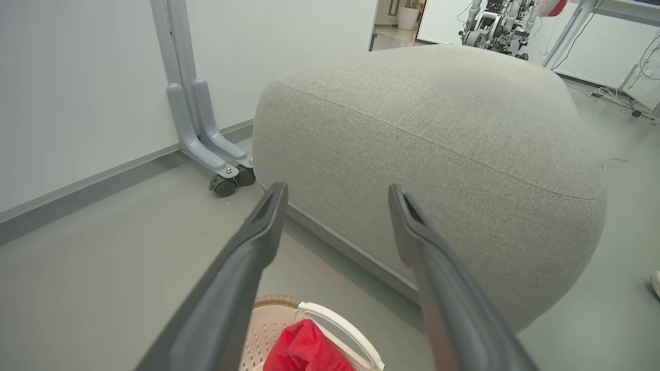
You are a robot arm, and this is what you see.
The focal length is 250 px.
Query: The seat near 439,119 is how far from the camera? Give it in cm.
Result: about 33.3cm
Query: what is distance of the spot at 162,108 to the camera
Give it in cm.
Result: about 61.5cm
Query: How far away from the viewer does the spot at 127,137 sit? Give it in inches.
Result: about 22.6in
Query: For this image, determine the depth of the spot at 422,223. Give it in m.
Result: about 0.083m
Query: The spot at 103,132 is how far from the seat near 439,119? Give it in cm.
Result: about 66.8cm
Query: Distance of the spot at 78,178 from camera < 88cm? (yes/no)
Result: yes
